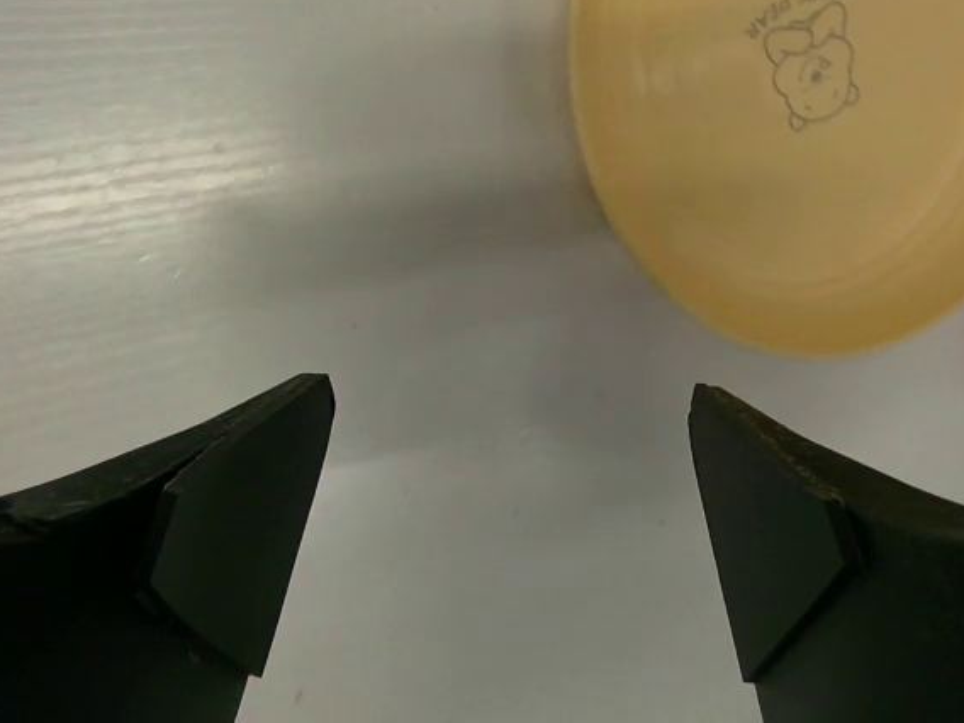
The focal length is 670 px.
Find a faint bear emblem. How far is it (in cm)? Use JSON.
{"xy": [810, 51], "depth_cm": 22.8}
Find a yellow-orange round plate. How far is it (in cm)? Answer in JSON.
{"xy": [825, 95], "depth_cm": 23.4}
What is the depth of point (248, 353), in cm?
20.1
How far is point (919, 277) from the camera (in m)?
0.250
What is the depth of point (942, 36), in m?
0.240
